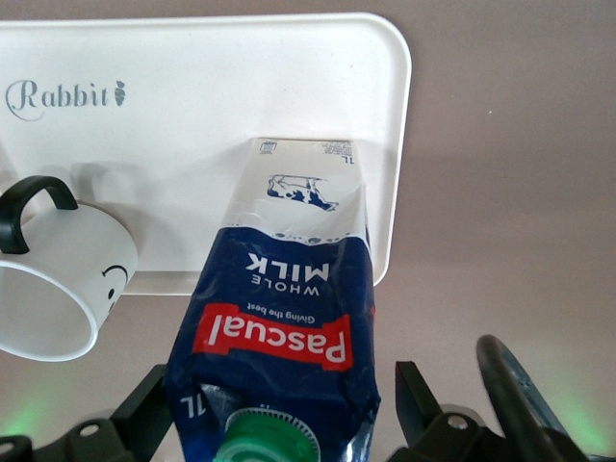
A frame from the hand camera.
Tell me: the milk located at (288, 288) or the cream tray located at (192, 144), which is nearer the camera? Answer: the milk
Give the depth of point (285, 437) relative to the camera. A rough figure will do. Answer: ~0.11 meters
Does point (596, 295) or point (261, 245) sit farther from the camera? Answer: point (596, 295)
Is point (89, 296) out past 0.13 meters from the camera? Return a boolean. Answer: true
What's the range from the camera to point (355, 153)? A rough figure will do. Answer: ~0.25 meters
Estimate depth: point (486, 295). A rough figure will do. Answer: ~0.35 meters
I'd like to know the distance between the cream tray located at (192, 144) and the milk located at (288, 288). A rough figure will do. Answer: ~0.17 meters
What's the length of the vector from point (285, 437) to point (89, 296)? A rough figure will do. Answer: ~0.20 meters
